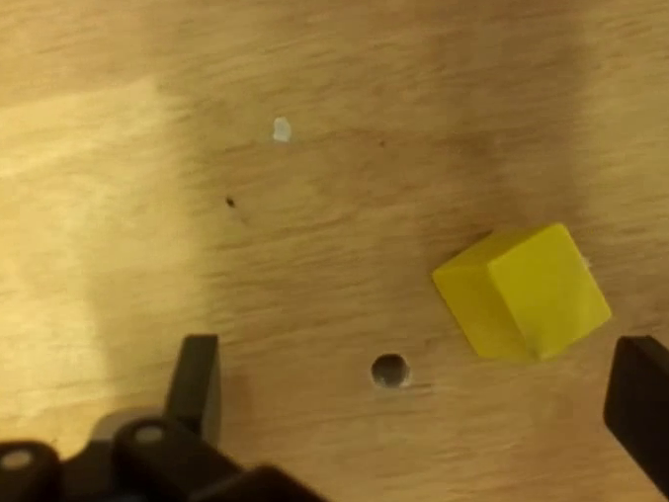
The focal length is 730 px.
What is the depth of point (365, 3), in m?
0.168
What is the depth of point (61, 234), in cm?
18.1
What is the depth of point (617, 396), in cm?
15.8
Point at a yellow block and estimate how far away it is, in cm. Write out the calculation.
Position in the image: (536, 292)
Edges: (461, 331), (584, 258)
Size in the image = √((584 − 461)² + (331 − 258)²) = 143 px
Physical size ≈ 3.5 cm
Depth = focal length × physical size / size in the image = 730 × 3.5 / 143 = 17.9 cm
